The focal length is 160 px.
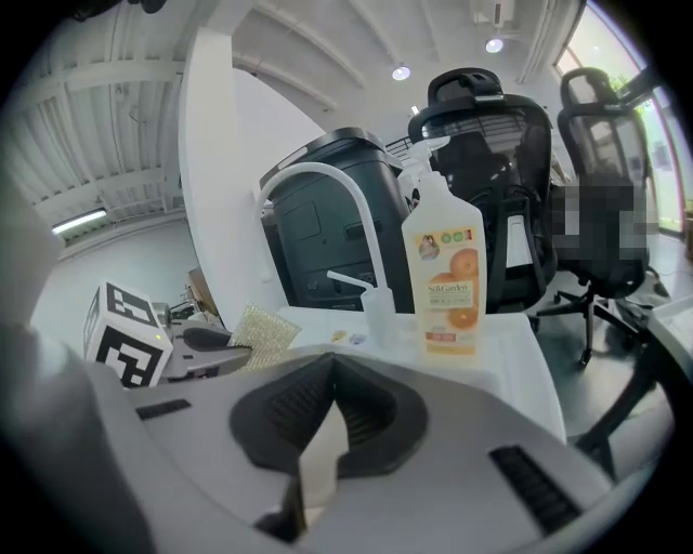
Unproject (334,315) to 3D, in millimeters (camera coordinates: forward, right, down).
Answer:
(458, -17, 113)

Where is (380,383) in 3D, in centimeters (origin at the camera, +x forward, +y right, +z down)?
(6.9, 2.0, 5.2)

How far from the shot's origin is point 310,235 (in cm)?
59.4

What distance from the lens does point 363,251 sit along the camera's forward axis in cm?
52.4

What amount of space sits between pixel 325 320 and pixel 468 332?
351mm

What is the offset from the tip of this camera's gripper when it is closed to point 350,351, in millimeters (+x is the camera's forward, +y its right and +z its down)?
(213, 28, 103)

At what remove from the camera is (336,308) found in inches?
24.95

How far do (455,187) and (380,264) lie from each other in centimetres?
45.2

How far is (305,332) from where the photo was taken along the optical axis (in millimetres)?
433

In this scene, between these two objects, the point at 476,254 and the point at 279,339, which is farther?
the point at 279,339

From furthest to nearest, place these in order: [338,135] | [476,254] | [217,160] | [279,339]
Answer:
[217,160]
[338,135]
[279,339]
[476,254]

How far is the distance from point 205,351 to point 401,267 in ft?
1.689

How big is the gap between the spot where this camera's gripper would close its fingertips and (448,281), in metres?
0.162

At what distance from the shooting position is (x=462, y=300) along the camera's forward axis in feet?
0.565

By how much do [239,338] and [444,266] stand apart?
282 mm

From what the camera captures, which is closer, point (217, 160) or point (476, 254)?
point (476, 254)

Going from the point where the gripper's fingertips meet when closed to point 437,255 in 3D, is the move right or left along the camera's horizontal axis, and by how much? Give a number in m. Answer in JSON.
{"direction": "right", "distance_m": 0.123}

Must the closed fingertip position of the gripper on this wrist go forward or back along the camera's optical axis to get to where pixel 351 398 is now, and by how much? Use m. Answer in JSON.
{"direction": "back", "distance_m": 0.023}

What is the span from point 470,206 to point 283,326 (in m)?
0.283

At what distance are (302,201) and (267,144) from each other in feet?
5.973

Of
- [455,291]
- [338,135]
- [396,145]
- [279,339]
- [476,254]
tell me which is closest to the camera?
[476,254]

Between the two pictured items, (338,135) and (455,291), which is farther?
(338,135)

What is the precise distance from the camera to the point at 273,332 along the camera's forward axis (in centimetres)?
21.8

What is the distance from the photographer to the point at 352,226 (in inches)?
20.27

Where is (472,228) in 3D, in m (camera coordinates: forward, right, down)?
(0.145, 0.144, -0.051)

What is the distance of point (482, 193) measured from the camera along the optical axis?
400mm

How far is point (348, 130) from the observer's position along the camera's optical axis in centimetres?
39.3
